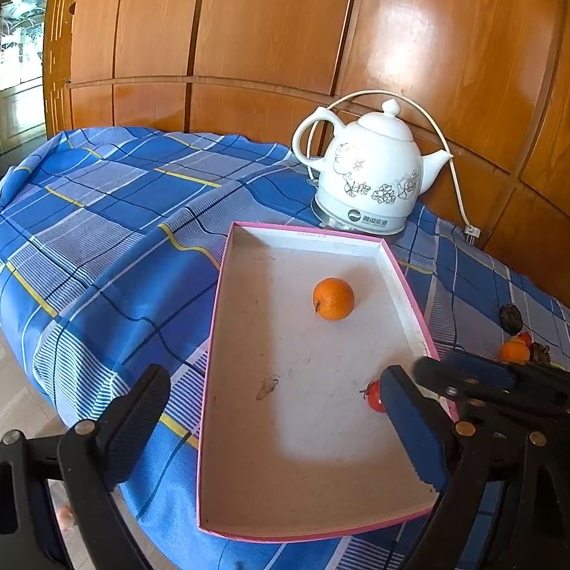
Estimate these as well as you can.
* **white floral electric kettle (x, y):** (370, 179)
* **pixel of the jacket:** not in view
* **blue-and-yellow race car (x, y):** not in view
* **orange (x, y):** (333, 298)
